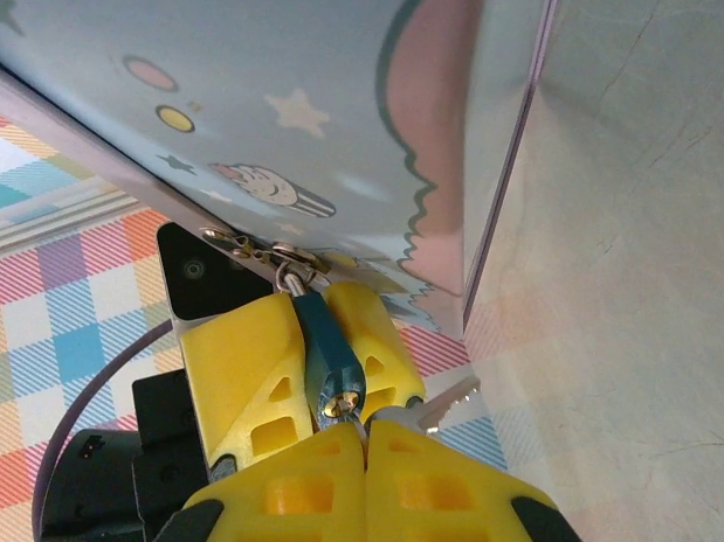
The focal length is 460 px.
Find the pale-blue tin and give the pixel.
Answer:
(339, 97)

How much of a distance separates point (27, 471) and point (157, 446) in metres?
0.865

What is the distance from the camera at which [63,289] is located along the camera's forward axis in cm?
83.4

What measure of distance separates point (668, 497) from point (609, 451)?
51mm

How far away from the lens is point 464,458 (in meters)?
0.074

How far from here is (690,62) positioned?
0.403ft

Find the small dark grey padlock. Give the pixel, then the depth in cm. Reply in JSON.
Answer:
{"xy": [325, 342], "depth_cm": 9.5}

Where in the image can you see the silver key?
[454, 398]

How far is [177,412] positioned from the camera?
0.505 feet

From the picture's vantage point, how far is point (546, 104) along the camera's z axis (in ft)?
0.681

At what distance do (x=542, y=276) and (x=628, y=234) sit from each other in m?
0.107

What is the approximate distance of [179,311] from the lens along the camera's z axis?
0.173m

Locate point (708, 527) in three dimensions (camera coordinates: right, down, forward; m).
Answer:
(0.140, 0.104, 0.186)

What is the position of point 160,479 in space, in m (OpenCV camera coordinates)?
(-0.064, 0.067, 0.145)

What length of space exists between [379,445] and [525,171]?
8.45 inches

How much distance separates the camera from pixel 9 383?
0.812 meters

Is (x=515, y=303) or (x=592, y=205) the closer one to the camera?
(x=592, y=205)

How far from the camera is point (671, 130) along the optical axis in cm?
13.7

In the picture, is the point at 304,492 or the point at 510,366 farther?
the point at 510,366

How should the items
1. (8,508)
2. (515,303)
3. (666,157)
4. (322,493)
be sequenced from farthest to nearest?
(8,508)
(515,303)
(666,157)
(322,493)
